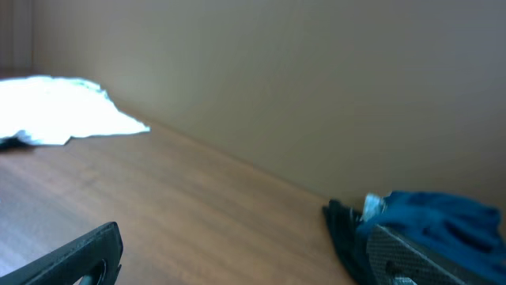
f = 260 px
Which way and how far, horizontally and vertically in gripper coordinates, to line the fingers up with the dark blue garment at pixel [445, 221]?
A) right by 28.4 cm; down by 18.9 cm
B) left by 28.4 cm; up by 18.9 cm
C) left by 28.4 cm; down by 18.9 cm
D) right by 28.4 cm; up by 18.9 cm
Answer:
A) right by 28.4 cm; down by 18.9 cm
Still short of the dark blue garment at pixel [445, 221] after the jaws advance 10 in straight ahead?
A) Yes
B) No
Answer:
B) No
